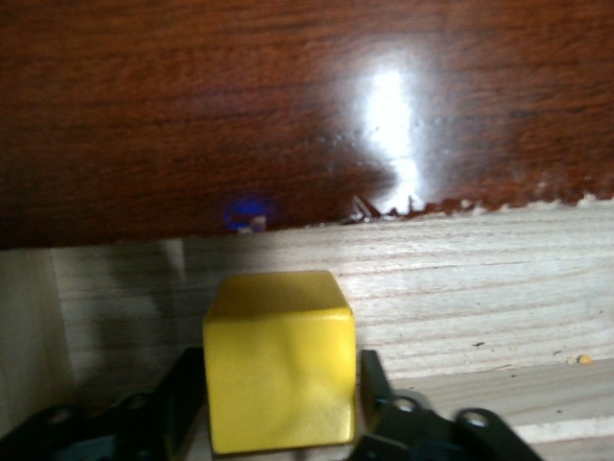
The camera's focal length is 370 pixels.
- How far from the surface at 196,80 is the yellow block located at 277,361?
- Looks like 90 millimetres.
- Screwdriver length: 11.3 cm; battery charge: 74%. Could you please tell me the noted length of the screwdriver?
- 11.3 cm
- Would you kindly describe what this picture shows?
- It shows a yellow block between two dark mechanical parts, in front of pale wood, with a glossy reddish-brown wooden surface above.
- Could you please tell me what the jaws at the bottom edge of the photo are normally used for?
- They are normally used for gripping and holding objects.
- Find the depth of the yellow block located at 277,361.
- Roughly 124 millimetres from the viewpoint.
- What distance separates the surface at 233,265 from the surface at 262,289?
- My estimate is 26 millimetres.
